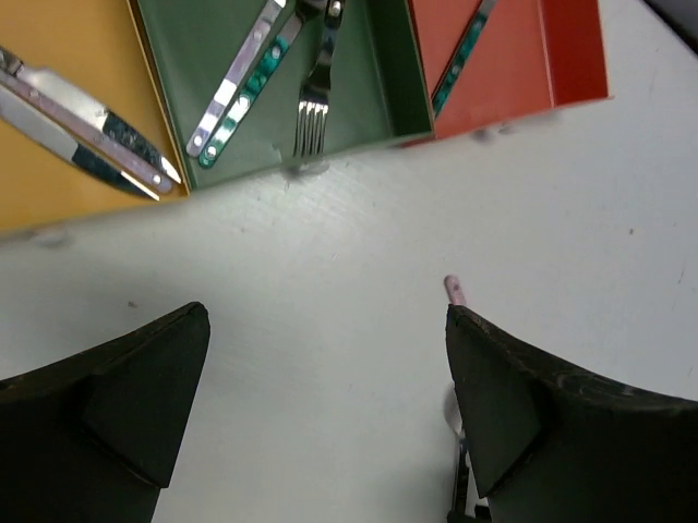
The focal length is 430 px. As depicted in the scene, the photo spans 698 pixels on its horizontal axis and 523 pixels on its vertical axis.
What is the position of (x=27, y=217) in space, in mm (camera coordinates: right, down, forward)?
(-220, -34, 297)

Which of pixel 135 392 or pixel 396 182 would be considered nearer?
pixel 135 392

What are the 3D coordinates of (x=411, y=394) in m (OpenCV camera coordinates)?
(0.070, 0.127, 0.419)

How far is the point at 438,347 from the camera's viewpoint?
0.423 meters

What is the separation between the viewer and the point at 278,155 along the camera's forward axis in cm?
34.7

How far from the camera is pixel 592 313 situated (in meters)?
0.487

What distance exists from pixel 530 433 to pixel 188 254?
0.989ft

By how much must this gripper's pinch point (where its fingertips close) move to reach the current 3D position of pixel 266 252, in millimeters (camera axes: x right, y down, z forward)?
(-56, -28, 206)

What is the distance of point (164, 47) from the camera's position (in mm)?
310

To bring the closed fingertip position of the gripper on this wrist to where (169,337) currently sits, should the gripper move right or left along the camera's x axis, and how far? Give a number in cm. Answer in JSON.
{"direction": "left", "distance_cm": 4.1}

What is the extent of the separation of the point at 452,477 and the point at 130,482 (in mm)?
426

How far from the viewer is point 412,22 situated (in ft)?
1.024

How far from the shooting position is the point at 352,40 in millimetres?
355

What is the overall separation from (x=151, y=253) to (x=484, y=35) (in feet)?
1.156

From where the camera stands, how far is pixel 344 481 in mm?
406

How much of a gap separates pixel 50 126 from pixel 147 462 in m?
0.279

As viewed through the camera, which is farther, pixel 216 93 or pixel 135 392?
pixel 216 93

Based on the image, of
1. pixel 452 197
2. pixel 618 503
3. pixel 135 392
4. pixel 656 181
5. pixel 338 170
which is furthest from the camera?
pixel 656 181

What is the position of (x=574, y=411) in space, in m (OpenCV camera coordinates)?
(0.037, 0.023, 0.066)

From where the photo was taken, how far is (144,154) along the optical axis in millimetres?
308

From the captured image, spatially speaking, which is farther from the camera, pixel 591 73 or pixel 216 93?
pixel 591 73

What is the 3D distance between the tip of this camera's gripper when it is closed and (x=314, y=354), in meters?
0.240

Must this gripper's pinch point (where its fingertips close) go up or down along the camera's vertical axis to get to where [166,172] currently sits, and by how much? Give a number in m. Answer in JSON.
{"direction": "up", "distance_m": 0.086}

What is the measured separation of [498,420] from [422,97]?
0.920ft

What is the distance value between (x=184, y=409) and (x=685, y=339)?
648mm

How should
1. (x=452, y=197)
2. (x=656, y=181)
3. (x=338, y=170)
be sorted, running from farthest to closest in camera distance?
(x=656, y=181) > (x=452, y=197) > (x=338, y=170)

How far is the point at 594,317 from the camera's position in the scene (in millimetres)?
488
